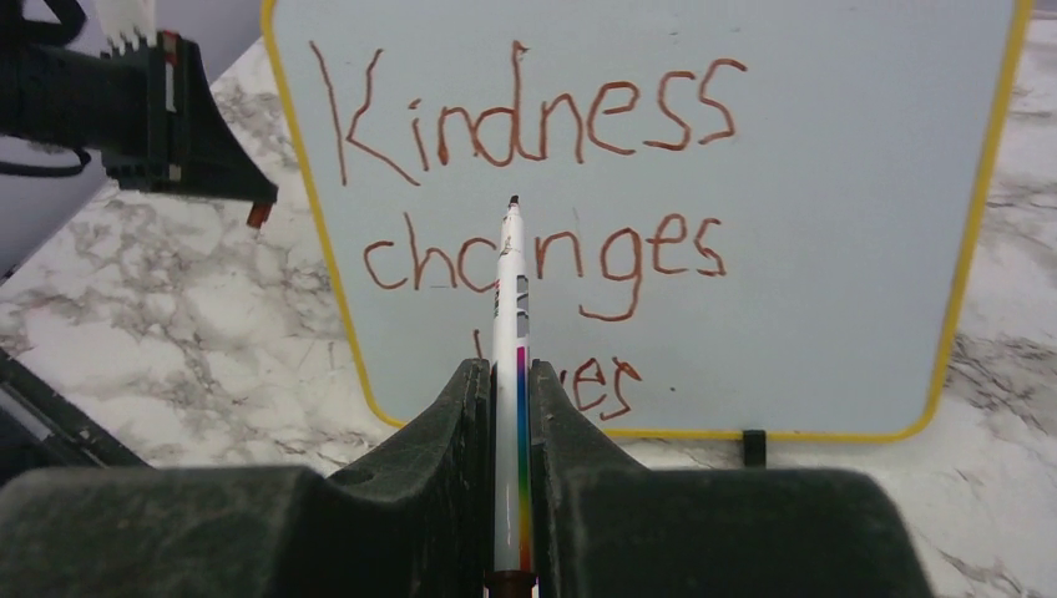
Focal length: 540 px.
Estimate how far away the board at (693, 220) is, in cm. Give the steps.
True size ≈ 34.9 cm
Edges: (317, 220), (980, 220)
Apparent size = 980 − 317 = 663 px
Depth = focal length × true size ÷ apparent size = 540 × 34.9 ÷ 663 = 28.4 cm
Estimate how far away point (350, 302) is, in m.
0.341
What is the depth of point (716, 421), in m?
0.327
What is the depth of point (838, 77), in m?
0.241
